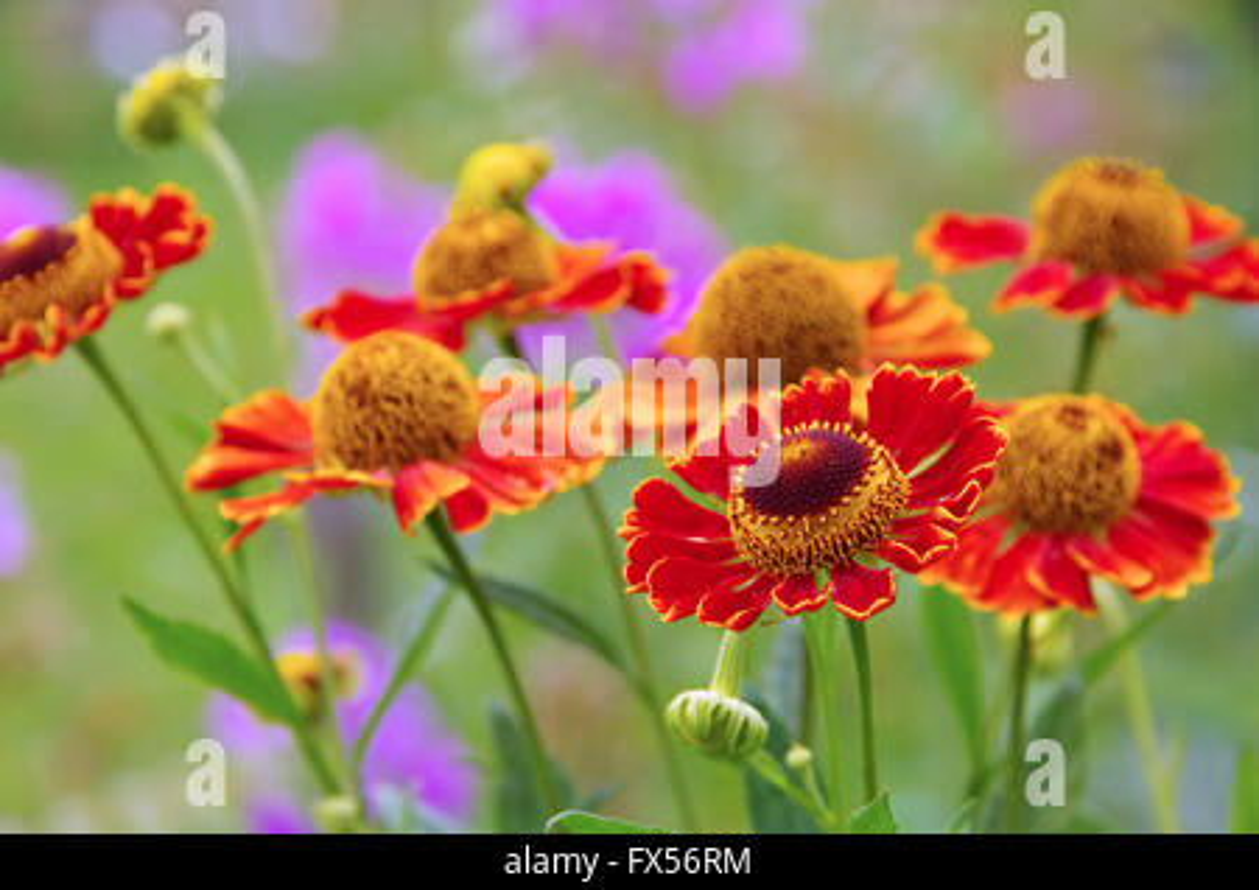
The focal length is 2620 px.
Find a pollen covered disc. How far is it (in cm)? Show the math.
Pixel: (815, 499)
Opposite edges: (734, 538), (893, 463)
Size in pixels = √((893 - 734)² + (538 - 463)²) = 176 px
True size ≈ 1.9 cm
Depth = focal length · true size / size in pixels = 2620 · 1.9 / 176 = 28.3 cm
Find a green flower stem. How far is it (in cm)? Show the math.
Pixel: (633, 631)
Opposite edges: (510, 334), (695, 827)
Size in pixels = √((695 - 510)² + (827 - 334)²) = 527 px
True size ≈ 6.8 cm
Depth = focal length · true size / size in pixels = 2620 · 6.8 / 527 = 33.8 cm
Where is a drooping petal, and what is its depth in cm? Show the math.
Pixel: (381, 317)
Opposite edges: (306, 314), (463, 326)
Size in pixels = √((463 - 306)² + (326 - 314)²) = 157 px
True size ≈ 2.1 cm
Depth = focal length · true size / size in pixels = 2620 · 2.1 / 157 = 35.0 cm
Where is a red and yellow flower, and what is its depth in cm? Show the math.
Pixel: (395, 440)
Opposite edges: (202, 451), (591, 449)
Size in pixels = √((591 - 202)² + (451 - 449)²) = 389 px
True size ≈ 4.8 cm
Depth = focal length · true size / size in pixels = 2620 · 4.8 / 389 = 32.3 cm
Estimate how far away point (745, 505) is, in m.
0.290
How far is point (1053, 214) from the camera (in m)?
0.366
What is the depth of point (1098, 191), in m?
0.363
